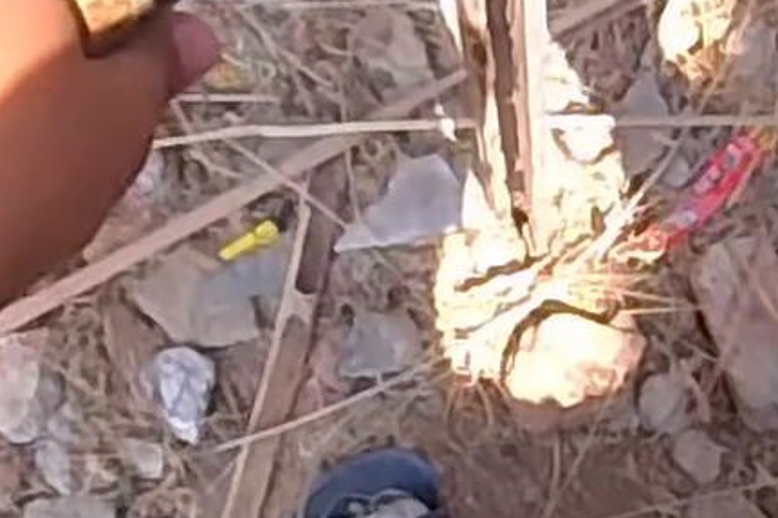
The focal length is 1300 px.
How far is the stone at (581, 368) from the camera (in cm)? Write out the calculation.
Endpoints: (502, 367), (639, 367)
True span ≈ 8.0 cm
Span in the image = 639 - 502 = 137 px
Depth = focal length × true span / span in the image = 1300 × 8.0 / 137 = 75.9 cm
